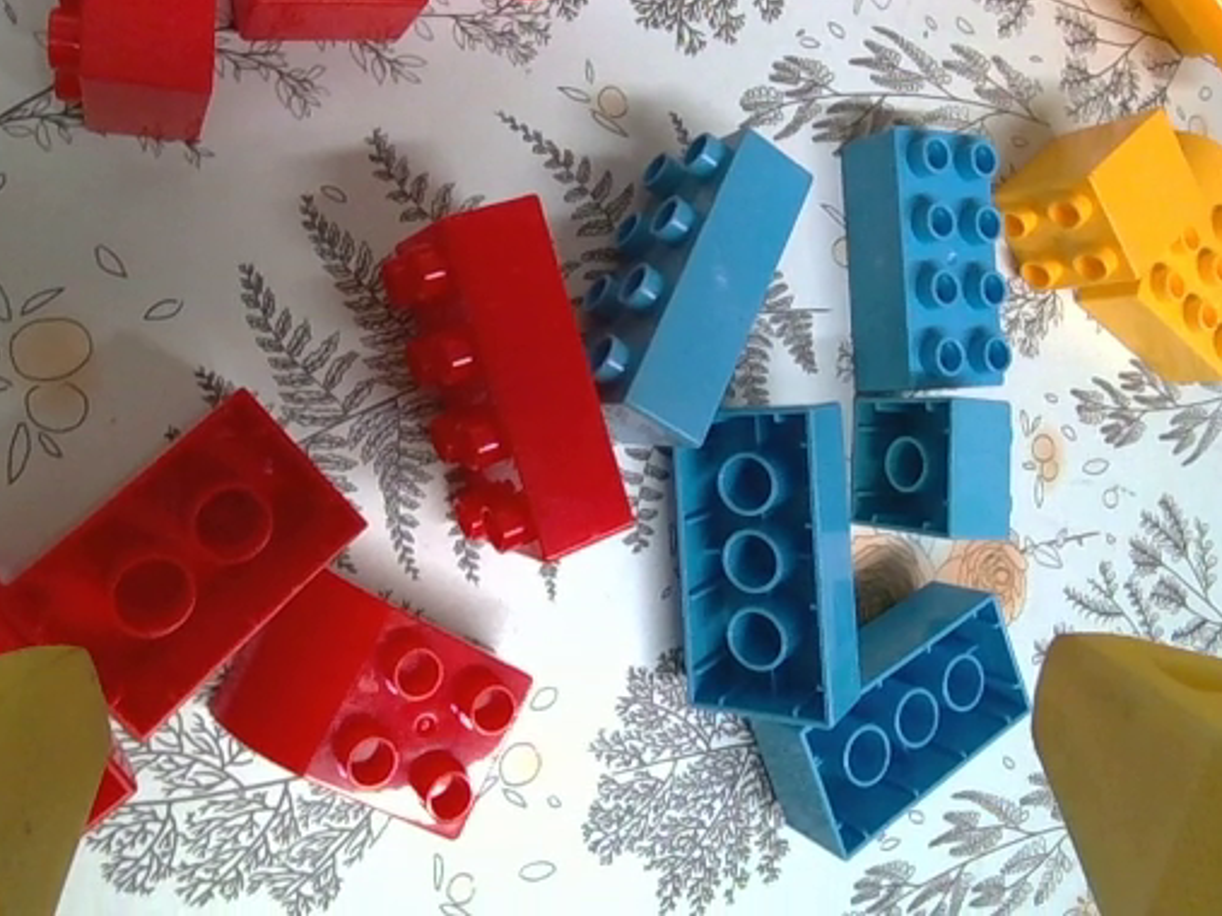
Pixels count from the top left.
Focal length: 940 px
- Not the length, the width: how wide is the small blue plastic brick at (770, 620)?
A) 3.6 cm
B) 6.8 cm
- A) 3.6 cm
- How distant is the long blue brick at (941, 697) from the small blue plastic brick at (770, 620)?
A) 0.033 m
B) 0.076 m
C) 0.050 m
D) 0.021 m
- C) 0.050 m
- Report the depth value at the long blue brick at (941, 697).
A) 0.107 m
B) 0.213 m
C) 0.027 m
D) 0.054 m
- B) 0.213 m
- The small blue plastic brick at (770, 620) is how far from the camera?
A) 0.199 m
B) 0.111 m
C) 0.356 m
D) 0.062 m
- A) 0.199 m
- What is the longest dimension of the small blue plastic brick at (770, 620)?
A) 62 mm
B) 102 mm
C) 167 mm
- A) 62 mm
